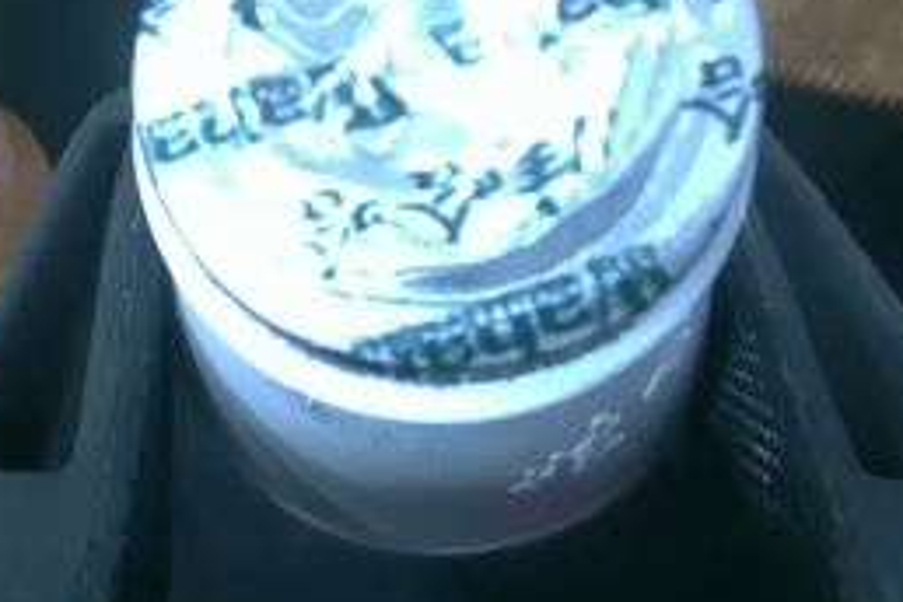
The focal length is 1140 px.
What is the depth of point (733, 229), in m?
0.085
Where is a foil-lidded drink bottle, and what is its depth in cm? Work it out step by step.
Pixel: (446, 85)
Opposite edges: (138, 168), (750, 168)
Size in the image = 750 - 138 = 612 px
Physical size ≈ 4.4 cm
Distance = focal length · physical size / size in the image = 1140 · 4.4 / 612 = 8.2 cm
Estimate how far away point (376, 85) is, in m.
0.083
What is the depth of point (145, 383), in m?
0.087
